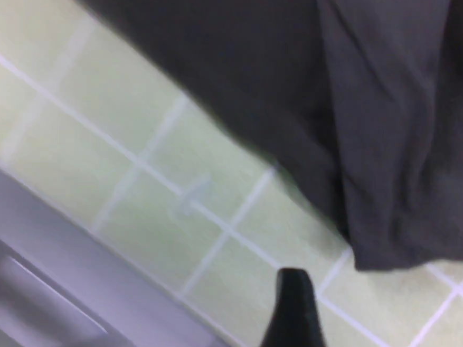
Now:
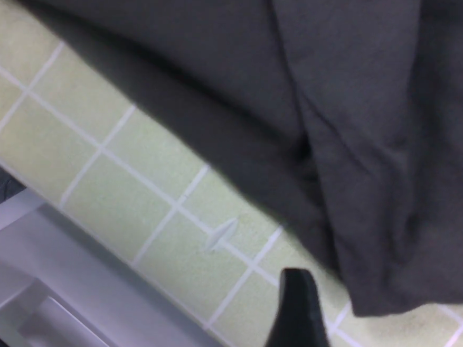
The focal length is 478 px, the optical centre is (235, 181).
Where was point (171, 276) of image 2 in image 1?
[136, 243]
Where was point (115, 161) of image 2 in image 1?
[65, 110]
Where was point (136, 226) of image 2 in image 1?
[94, 186]
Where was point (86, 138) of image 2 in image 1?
[29, 83]
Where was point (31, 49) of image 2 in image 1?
out of view
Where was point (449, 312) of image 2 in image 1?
[443, 277]
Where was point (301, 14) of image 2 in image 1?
out of view
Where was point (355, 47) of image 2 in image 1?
out of view
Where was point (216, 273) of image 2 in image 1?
[188, 239]
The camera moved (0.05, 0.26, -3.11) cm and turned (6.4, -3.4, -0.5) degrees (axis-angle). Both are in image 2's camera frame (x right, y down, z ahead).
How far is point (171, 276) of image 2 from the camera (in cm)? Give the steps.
In image 1: (136, 243)
Lens distortion: small
With the camera's turn undone = (136, 243) rotated by (-6.4, 3.4, 0.5) degrees = (163, 297)
Parallax in y = 297 − 276 = 21 px
Pixels from centre = 297 − 181 = 116 px
Depth = (focal length × move down − pixels from centre × move ahead) ÷ parallax = (478 × 0.26 − 116 × (-3.11)) ÷ 21 = (124.28 − (-360.76)) ÷ 21 = 485.04 ÷ 21 = 23.1 cm
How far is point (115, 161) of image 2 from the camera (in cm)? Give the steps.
In image 1: (65, 110)
Lens distortion: small
With the camera's turn undone = (65, 110) rotated by (-6.4, 3.4, 0.5) degrees = (98, 163)
Parallax in x = 98 − 115 = -17 px
Pixels from centre = 98 − 235 = -137 px
Depth = (focal length × move right − pixels from centre × move ahead) ÷ parallax = (478 × 0.05 − (-137) × (-3.11)) ÷ (-17) = (23.9 − 426.07) ÷ (-17) = -402.17 ÷ (-17) = 23.7 cm
